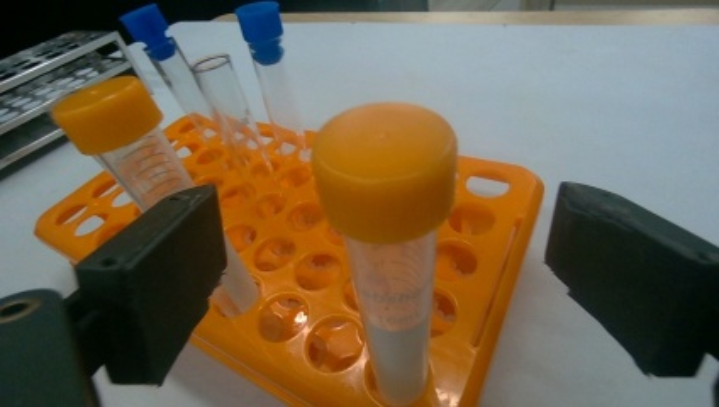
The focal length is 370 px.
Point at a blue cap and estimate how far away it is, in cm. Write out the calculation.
Position in the image: (146, 24)
Edge pixels: (137, 41), (166, 24)
Size in pixels = √((166 - 137)² + (41 - 24)²) = 34 px
Real size ≈ 1.5 cm
Depth = focal length × real size / size in pixels = 370 × 1.5 / 34 = 16.3 cm
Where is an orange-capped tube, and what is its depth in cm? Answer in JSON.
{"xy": [412, 167], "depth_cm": 4.8}
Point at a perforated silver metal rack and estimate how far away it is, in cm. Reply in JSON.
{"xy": [83, 56], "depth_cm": 40.0}
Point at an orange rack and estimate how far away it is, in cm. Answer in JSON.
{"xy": [290, 343], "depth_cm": 12.2}
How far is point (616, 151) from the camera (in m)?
0.225
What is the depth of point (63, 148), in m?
0.379
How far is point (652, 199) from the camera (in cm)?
19.4
